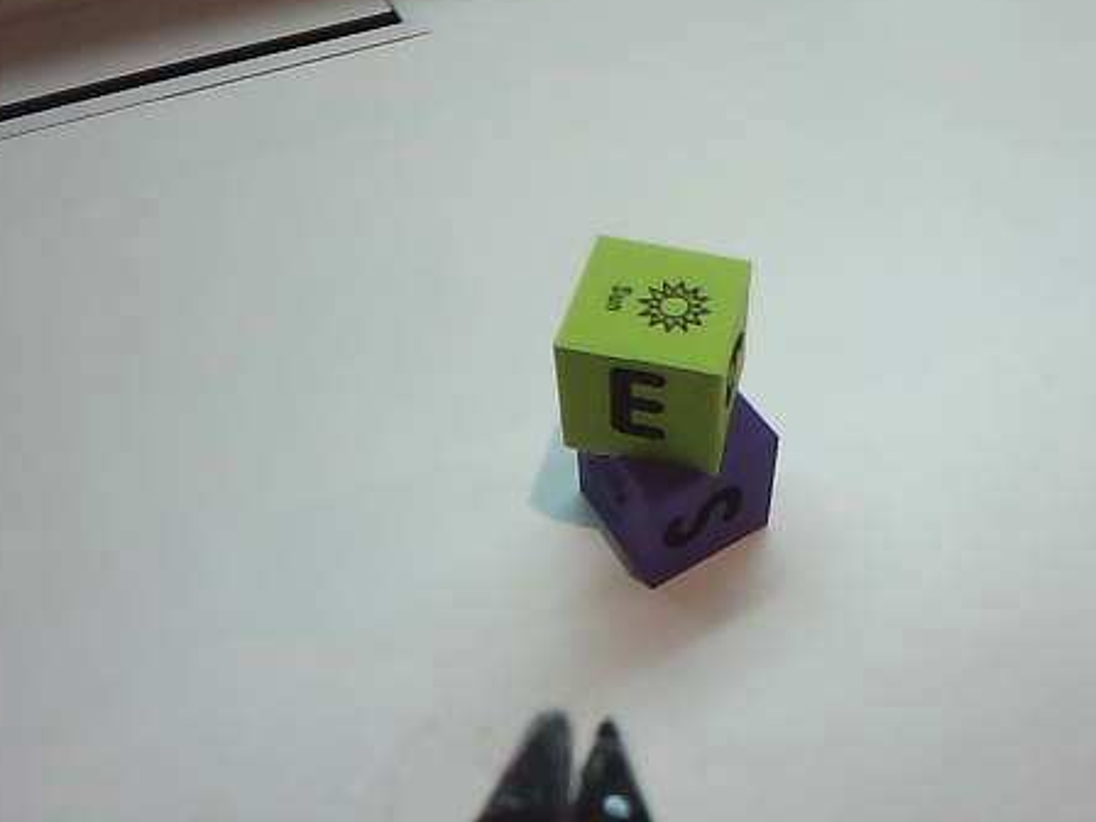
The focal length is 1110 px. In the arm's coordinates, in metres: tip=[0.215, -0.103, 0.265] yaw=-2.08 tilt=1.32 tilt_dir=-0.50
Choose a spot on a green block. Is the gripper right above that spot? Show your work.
Green block: pixel (649, 351)
Spot straight below the gripper: below the picture
Offset right in the picture: about -0.006 m
Offset up in the picture: about 0.186 m
Picture right, in the arm's axes = (cos(yaw), sin(yaw)) = (cos(-2.08), sin(-2.08)) = (-0.487, -0.873)
Picture up, in the arm's axes = (-sin(yaw), cos(yaw)) = (0.873, -0.487)
Move = offset right * picture right + offset up * picture up = -0.006 * (-0.487, -0.873) + 0.186 * (0.873, -0.487) = (0.165, -0.085) m
Goal = tip + move = (0.215, -0.103) + (0.165, -0.085) = (0.380, -0.188) m
Distance to move = sqrt(0.165^2 + (-0.085)^2) = 0.186 m
Lined up (within 0.02 m)? 0.186 >= 0.02, so no
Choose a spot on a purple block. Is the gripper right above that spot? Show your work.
Purple block: pixel (671, 517)
Spot straight below the gripper: below the picture
Offset right in the picture: about -0.001 m
Offset up in the picture: about 0.172 m
Picture right, in the arm's axes = (cos(yaw), sin(yaw)) = (cos(-2.08), sin(-2.08)) = (-0.487, -0.873)
Picture up, in the arm's axes = (-sin(yaw), cos(yaw)) = (0.873, -0.487)
Move = offset right * picture right + offset up * picture up = -0.001 * (-0.487, -0.873) + 0.172 * (0.873, -0.487) = (0.151, -0.083) m
Goal = tip + move = (0.215, -0.103) + (0.151, -0.083) = (0.366, -0.186) m
Distance to move = sqrt(0.151^2 + (-0.083)^2) = 0.172 m
Lined up (within 0.02 m)? 0.172 >= 0.02, so no
